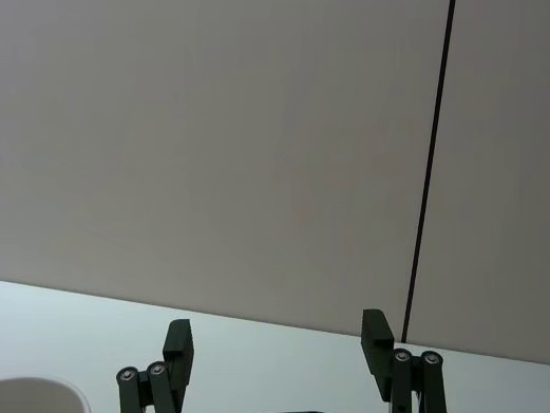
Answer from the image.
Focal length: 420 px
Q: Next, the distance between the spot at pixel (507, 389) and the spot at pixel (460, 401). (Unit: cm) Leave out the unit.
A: 4.9
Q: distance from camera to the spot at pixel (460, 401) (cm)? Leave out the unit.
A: 37.1
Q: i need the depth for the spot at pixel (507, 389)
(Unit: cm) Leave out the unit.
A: 38.1
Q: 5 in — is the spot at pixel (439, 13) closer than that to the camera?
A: no
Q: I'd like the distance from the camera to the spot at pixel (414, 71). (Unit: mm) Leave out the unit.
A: 334
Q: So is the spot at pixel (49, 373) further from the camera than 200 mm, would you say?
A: yes
